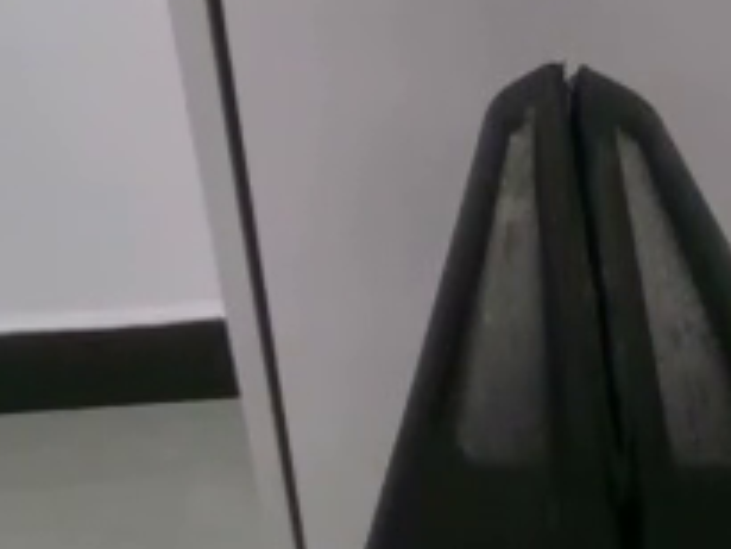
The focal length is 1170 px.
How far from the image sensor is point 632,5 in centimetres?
29.4

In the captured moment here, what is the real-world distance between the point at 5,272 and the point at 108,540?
181mm

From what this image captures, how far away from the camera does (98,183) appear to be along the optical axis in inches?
28.15

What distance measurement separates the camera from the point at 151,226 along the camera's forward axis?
0.742 meters

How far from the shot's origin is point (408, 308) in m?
0.362

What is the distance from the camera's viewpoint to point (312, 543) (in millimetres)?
446

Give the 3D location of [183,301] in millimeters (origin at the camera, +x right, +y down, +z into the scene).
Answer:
(-116, 16, 786)

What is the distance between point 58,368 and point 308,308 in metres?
0.487

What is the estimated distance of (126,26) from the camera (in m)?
0.638

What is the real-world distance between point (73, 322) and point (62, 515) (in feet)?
0.403

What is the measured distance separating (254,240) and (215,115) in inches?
1.97

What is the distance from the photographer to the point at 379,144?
0.318 meters

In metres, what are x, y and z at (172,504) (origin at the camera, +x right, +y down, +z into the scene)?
(-0.122, 0.147, 0.791)

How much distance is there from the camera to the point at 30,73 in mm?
660

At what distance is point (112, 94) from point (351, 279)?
0.361 meters

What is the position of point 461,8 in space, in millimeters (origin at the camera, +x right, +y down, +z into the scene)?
(25, -67, 291)

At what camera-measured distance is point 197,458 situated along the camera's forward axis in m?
0.811

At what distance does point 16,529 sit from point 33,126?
269 millimetres
